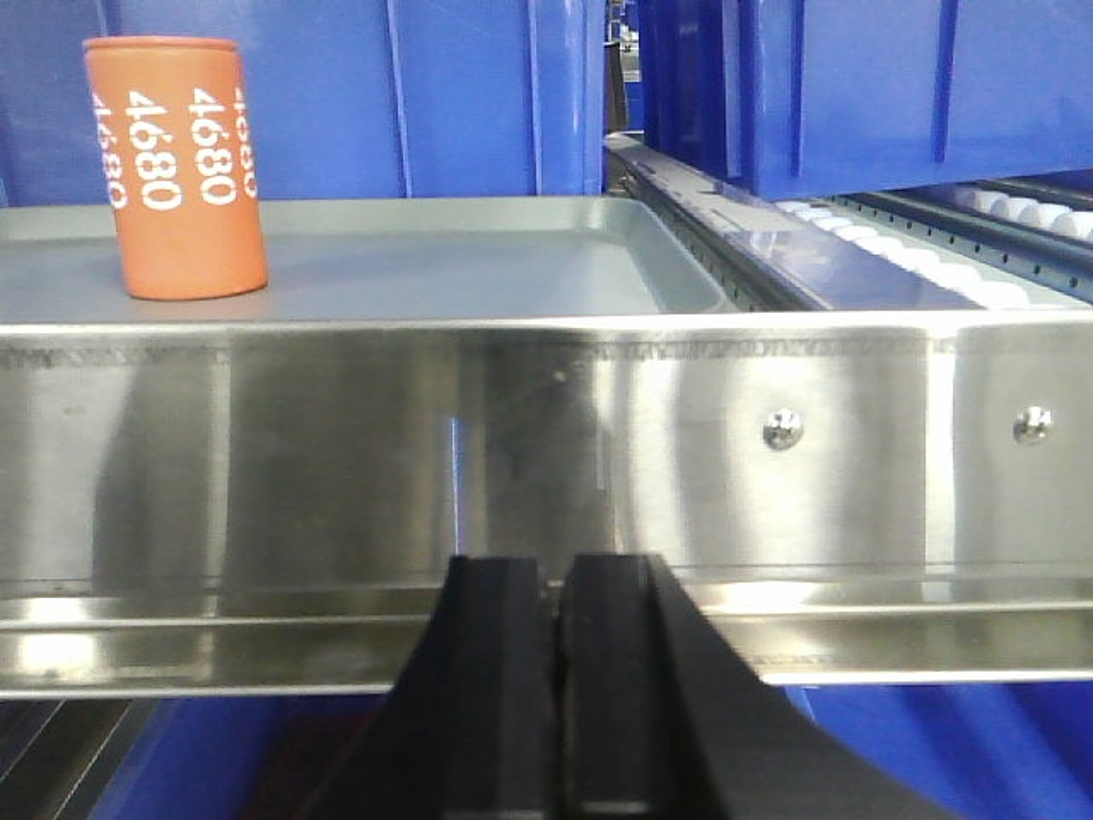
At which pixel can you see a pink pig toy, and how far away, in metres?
I don't see the pink pig toy anywhere in the frame.
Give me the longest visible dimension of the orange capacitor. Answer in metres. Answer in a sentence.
That's around 0.083 m.
